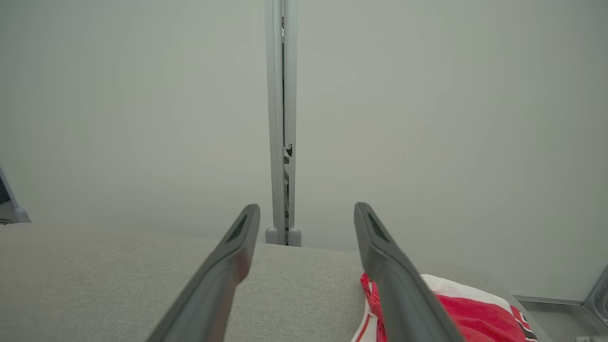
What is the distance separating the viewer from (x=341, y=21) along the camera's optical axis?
1.723 feet

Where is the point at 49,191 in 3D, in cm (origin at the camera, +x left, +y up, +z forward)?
(87.5, -0.7, 77.2)

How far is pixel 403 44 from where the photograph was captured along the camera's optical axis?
1.728 feet

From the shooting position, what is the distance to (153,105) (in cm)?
63.3

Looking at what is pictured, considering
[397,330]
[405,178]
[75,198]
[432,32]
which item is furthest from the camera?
[75,198]

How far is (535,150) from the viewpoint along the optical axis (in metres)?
0.566

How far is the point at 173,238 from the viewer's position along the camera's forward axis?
0.456 metres

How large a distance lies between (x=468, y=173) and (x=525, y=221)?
9.05 inches

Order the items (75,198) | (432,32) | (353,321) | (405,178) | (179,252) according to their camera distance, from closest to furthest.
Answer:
(353,321) → (179,252) → (432,32) → (405,178) → (75,198)

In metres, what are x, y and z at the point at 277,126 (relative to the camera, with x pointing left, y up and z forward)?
(0.069, 0.169, 0.624)

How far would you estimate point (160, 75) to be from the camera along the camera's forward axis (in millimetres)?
604

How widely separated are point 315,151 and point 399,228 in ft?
1.101

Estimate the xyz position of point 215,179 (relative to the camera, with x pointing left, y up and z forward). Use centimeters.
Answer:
(25.8, 2.9, 69.1)

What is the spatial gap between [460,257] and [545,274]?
0.899ft

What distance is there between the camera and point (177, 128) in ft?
2.130

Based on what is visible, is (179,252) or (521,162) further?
(521,162)

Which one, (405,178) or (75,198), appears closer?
(405,178)

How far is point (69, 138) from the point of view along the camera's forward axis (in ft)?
2.276

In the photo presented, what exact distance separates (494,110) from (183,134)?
2.645ft

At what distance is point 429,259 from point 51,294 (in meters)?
0.836

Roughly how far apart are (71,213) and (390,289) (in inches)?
43.71

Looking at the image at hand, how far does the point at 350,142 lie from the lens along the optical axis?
0.618 m

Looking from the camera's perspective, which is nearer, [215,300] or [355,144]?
[215,300]
